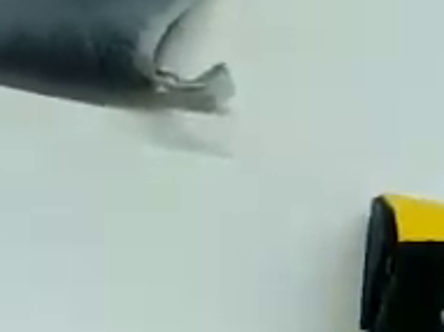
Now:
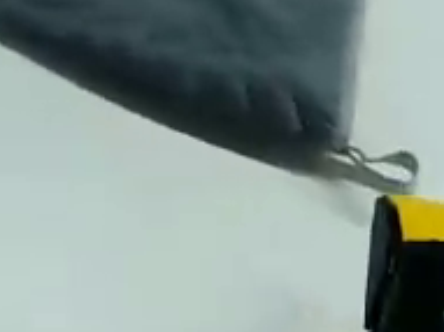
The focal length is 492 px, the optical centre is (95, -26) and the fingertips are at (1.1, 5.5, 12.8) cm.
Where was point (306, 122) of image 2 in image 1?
[115, 54]
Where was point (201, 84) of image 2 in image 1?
[51, 45]
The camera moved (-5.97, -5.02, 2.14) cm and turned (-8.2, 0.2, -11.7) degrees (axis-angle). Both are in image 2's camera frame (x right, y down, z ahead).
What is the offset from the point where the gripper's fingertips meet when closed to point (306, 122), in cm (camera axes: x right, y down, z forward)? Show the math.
In image 1: (115, 54)
Lens distortion: too large to triangulate
Depth ≈ 16.0 cm
Right of the camera ≈ 7.6 cm
Down from the camera ≈ 5.3 cm
Offset = (right, down, depth) − fingertips = (7.6, 5.3, 16.0) − (1.1, 5.5, 12.8) = (6.5, -0.2, 3.2) cm
Would the fingertips close on that exact spot? no
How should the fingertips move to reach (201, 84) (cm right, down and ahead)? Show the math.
In image 1: (51, 45)
Lens distortion: small
With the camera's turn undone = (51, 45) rotated by (8.2, -0.2, 11.7) degrees = (43, -36)
Parallax in x = 43 − 201 = -158 px
Pixels from centre = 43 − 95 = -52 px
Depth = (focal length × move right − pixels from centre × move ahead) / parallax = (492 × (-5.97) − (-52) × 2.14) / (-158) = (-2937.24 − (-111.28)) / (-158) = -2825.96 / (-158) = 17.9 cm
Right of the camera ≈ 4.0 cm
Down from the camera ≈ 4.1 cm
Offset = (right, down, depth) − fingertips = (4.0, 4.1, 17.9) − (1.1, 5.5, 12.8) = (2.9, -1.4, 5.1) cm
Would the fingertips close on that exact spot? no
